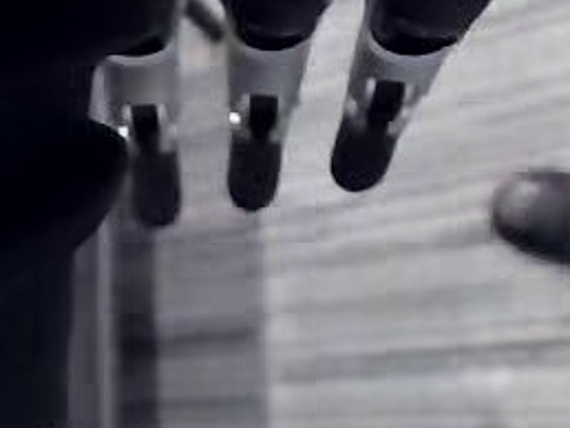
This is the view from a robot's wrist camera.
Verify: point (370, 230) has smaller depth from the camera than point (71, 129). No.
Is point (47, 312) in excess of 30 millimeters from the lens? Yes.
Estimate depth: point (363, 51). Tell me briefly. 143 millimeters, roughly.
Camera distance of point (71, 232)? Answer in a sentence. That's 62 millimeters.
